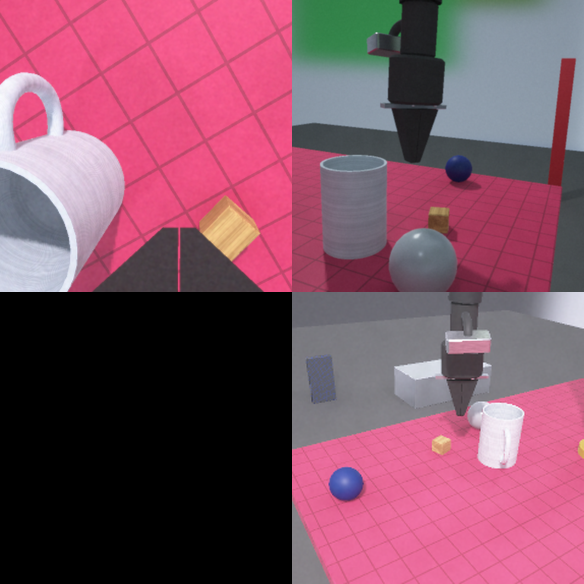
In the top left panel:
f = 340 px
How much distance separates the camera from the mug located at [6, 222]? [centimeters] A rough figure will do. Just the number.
23

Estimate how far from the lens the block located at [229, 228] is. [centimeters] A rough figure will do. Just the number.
22

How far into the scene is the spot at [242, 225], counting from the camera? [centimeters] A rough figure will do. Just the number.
22

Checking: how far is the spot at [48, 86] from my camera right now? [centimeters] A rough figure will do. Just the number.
20

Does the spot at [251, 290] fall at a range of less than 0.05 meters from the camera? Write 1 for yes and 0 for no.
0

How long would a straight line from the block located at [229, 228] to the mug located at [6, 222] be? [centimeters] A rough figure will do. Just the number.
15

